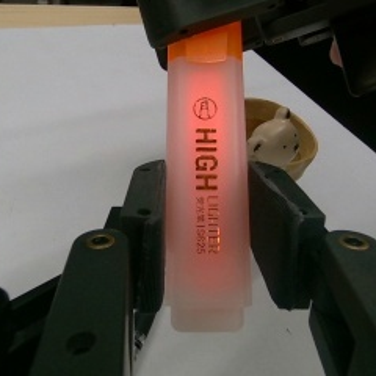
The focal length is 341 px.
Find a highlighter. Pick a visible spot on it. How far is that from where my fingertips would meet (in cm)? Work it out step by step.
Where the fingertips would meet: pixel (214, 207), depth: about 11.2 cm
Highlighter: pixel (207, 194), depth: about 9.2 cm
Ahead = object depth - fingertip depth = 9.2 - 11.2 = -2.0 cm
Right of the fingertips: about -0.4 cm
Down from the fingertips: about -0.5 cm
Straight-line distance = sqrt(ahead^2 + right^2 + down^2) = sqrt((-2.0)^2 + (-0.4)^2 + (-0.5)^2) = 2.1 cm
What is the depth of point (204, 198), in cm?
9.2
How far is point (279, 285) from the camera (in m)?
0.08
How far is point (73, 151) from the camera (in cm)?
26.3
